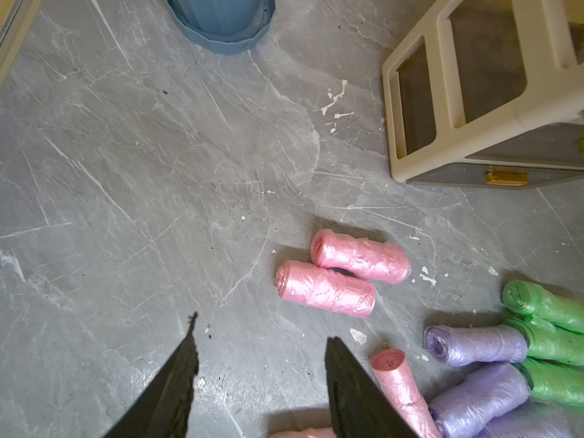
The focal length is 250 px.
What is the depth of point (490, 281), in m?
0.315
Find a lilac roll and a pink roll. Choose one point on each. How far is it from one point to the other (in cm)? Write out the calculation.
Lilac roll: at (459, 347), depth ≈ 25.9 cm
Pink roll: at (376, 260), depth ≈ 25.8 cm
Difference in the image plane ≈ 12.3 cm
Depth difference = 25.9 − 25.8 = 0.1 cm
Distance = √(difference in the image plane² + depth difference²) = √(12.3² + 0.1²) = 12.3 cm
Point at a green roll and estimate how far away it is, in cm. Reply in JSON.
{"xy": [527, 298], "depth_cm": 28.9}
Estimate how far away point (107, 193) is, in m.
0.256
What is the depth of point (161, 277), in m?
0.253
